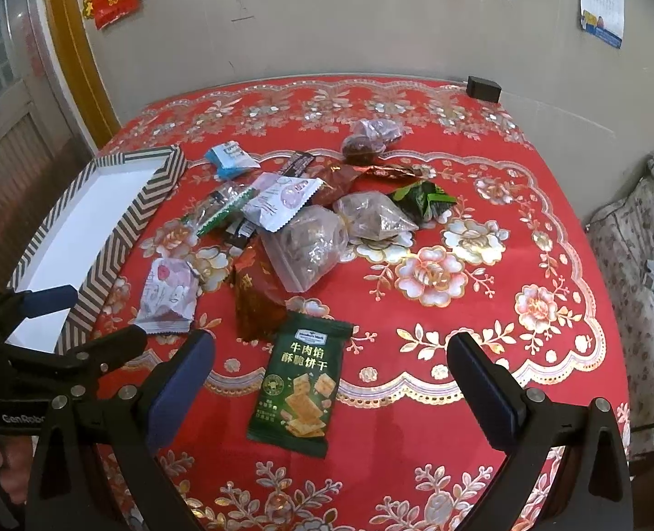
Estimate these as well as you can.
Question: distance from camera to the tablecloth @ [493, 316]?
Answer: around 19.4 cm

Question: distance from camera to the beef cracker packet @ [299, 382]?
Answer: around 17.0 cm

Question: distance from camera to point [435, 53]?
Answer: around 43.8 cm

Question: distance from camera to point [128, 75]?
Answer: around 47.6 cm

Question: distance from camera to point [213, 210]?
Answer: around 22.4 cm

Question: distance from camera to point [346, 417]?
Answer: around 16.4 cm

